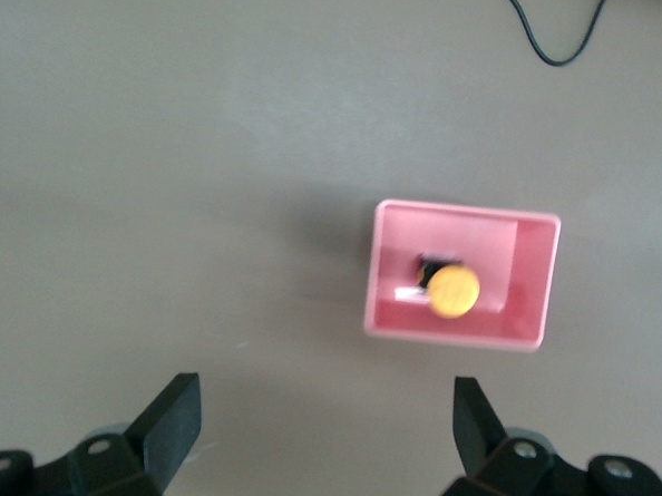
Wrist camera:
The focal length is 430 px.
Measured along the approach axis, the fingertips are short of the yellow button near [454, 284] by 16.8 cm.
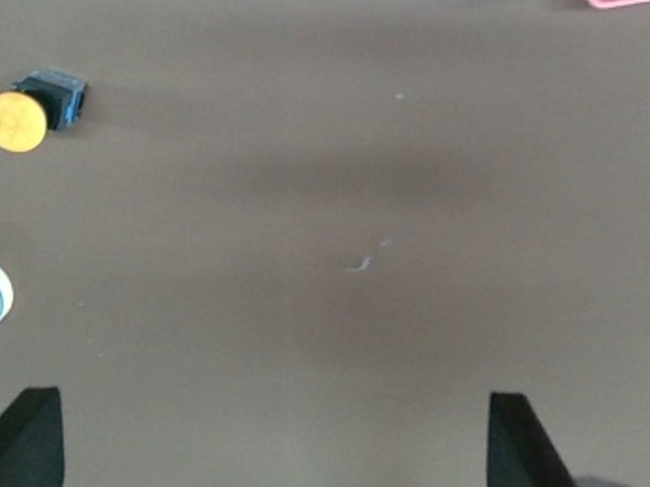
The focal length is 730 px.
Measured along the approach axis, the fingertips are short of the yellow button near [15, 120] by 29.7 cm.
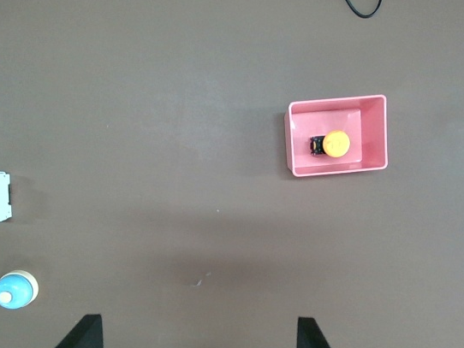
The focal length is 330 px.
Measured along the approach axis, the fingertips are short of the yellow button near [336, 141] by 32.7 cm.
